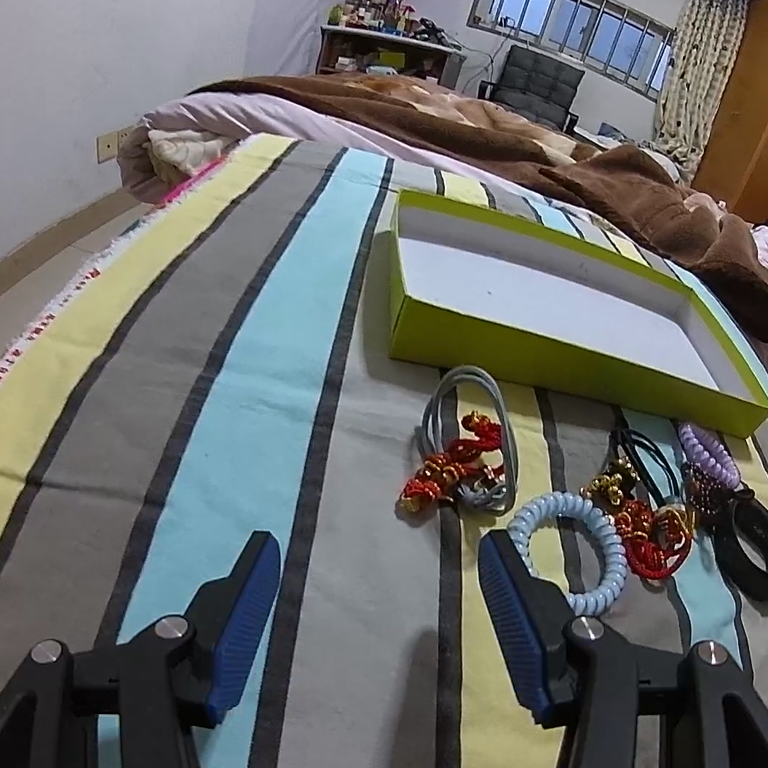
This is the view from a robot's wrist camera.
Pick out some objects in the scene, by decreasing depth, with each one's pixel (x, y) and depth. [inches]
1. dark wooden desk: [441, 63], 72.6 in
2. black office chair: [539, 86], 72.2 in
3. black hair tie: [629, 441], 8.0 in
4. purple coil hair tie: [702, 448], 7.8 in
5. red cord bracelet: [656, 544], 6.4 in
6. light blue coil bracelet: [530, 517], 6.3 in

